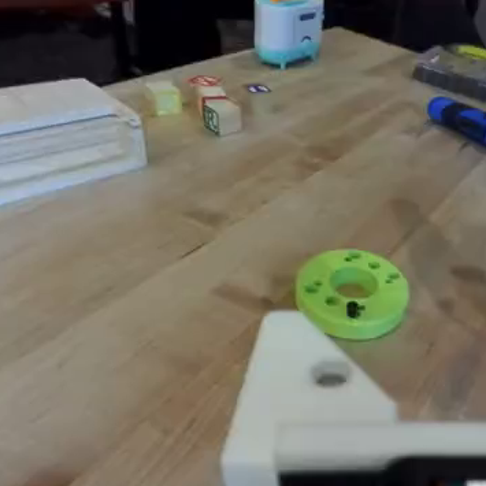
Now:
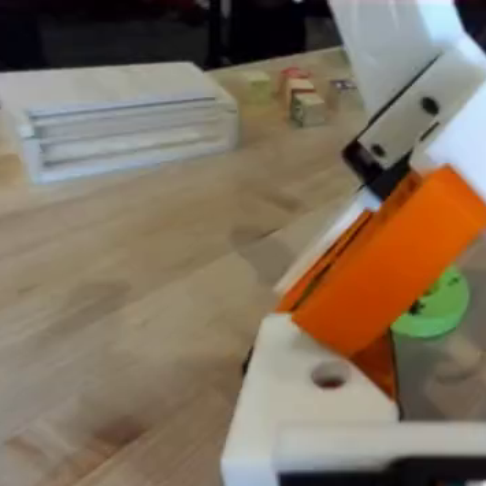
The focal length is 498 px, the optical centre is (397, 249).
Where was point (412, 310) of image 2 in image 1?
[351, 313]
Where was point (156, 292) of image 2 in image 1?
[71, 329]
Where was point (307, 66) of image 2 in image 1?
[217, 72]
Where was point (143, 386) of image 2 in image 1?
[64, 435]
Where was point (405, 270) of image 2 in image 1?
moved
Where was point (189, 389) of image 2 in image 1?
[118, 430]
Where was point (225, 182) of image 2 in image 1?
[139, 201]
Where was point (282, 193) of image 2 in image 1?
[204, 207]
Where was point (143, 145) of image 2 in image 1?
[41, 171]
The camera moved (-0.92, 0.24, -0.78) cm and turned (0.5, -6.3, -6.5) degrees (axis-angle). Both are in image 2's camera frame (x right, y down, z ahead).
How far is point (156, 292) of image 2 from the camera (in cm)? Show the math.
Same point in image 1: (71, 329)
Lens distortion: small
Without the rotation = (71, 329) rotated by (-0.5, 6.3, 6.5) degrees = (137, 296)
Parallax in x = 137 − 156 = -19 px
Pixels from centre = 137 − 397 = -260 px
Depth = (focal length × move right − pixels from centre × move ahead) ÷ parallax = (498 × (-0.92) − (-260) × (-0.78)) ÷ (-19) = (-458.16 − 202.8) ÷ (-19) = -660.96 ÷ (-19) = 34.8 cm
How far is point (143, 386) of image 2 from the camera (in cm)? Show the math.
Same point in image 1: (64, 435)
Lens distortion: small
Without the rotation = (64, 435) rotated by (-0.5, 6.3, 6.5) degrees = (120, 394)
Parallax in x = 120 − 143 = -23 px
Pixels from centre = 120 − 397 = -277 px
Depth = (focal length × move right − pixels from centre × move ahead) ÷ parallax = (498 × (-0.92) − (-277) × (-0.78)) ÷ (-23) = (-458.16 − 216.06) ÷ (-23) = -674.22 ÷ (-23) = 29.3 cm
